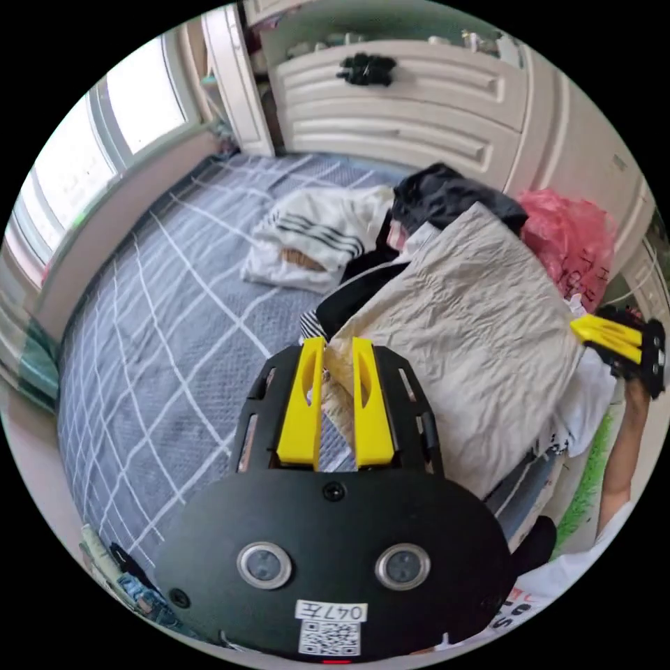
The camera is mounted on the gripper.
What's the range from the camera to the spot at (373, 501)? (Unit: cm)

4

